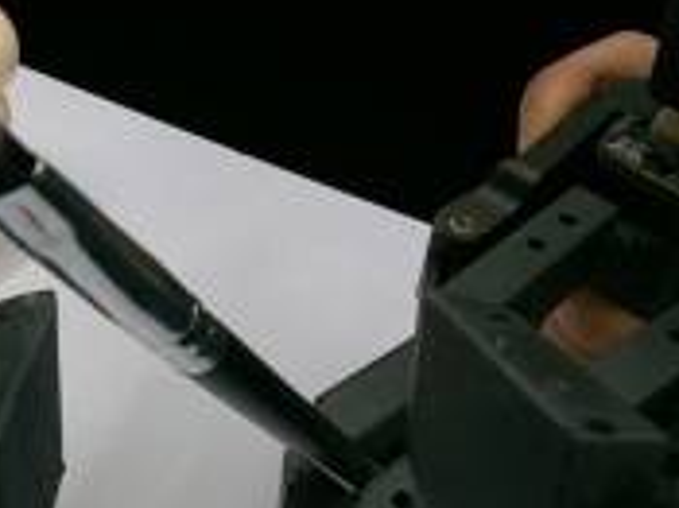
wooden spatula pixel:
no wooden spatula in view
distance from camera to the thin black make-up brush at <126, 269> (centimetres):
6.9
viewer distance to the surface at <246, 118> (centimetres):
99.5
